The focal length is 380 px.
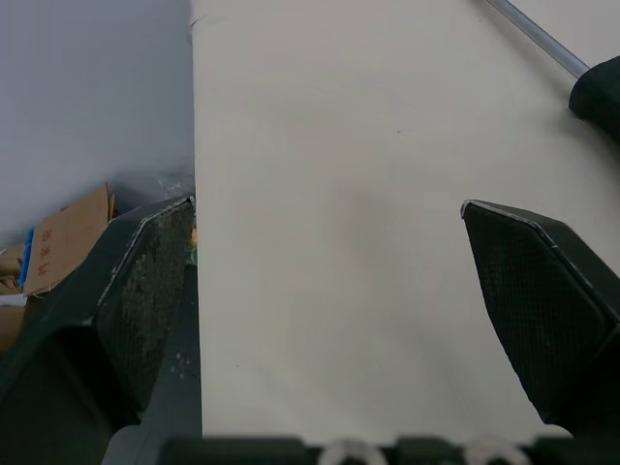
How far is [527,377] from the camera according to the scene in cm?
7.2

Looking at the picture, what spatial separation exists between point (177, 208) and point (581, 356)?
0.269 feet

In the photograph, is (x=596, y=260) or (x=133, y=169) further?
(x=133, y=169)

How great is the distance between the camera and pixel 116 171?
2.877ft

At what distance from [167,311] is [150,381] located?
0.55 inches

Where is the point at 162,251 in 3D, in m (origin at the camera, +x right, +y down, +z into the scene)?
(-0.030, 0.004, 0.077)

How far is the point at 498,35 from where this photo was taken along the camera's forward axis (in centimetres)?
18.0

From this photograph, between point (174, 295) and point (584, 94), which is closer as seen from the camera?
point (174, 295)

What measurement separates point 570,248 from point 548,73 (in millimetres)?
129

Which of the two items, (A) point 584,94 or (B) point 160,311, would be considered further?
(A) point 584,94

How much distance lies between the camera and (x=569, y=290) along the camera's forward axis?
2.46 inches

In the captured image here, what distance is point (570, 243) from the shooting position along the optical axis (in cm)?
6.8

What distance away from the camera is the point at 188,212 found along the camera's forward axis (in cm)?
9.5

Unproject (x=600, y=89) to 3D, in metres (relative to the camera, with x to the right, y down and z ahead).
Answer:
(0.109, -0.054, 0.143)

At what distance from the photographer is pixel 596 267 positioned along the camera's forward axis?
0.06 meters

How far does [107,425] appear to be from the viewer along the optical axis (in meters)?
0.07

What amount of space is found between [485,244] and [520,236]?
0.01 meters

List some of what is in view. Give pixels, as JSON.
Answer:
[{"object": "cardboard box", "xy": [68, 238]}]
